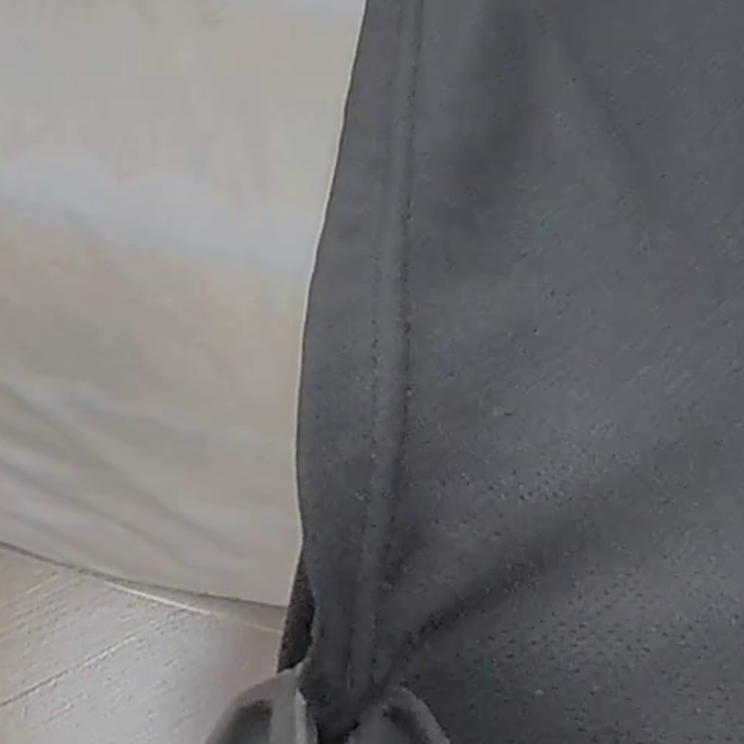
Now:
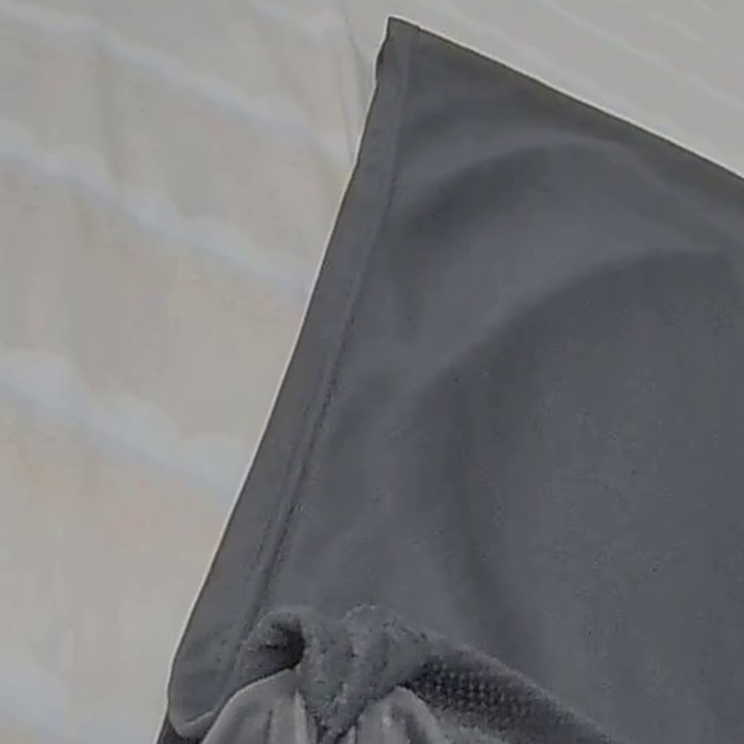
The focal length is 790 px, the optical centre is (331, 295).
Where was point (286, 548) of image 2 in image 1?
[413, 46]
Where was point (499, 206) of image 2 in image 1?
out of view
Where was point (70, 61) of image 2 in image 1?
out of view
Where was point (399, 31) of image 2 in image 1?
out of view
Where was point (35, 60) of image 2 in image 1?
out of view
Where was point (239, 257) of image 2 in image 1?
out of view
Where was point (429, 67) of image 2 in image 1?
out of view
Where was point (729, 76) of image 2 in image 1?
out of view
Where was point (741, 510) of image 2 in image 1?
out of view
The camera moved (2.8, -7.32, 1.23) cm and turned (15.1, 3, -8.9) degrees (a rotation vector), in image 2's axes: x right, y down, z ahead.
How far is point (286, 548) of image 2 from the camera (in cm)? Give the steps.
Same point in image 1: (413, 46)
Lens distortion: small
Corrected for the turn = (413, 46) rotated by (-15.1, -3, 8.9) degrees = (389, 273)
Disparity in y = 273 − 548 = -275 px
Pixels from centre = 273 − 295 = -22 px
Depth = (focal length × move down − pixels from centre × move ahead) / disparity = (790 × (-7.32) − (-22) × 1.23) / (-275) = (-5782.8 − (-27.06)) / (-275) = -5755.74 / (-275) = 20.9 cm
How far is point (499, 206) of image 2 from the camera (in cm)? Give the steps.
Same point in image 1: out of view, so can't triangulate
Depth by eye ≈ 31.2 cm
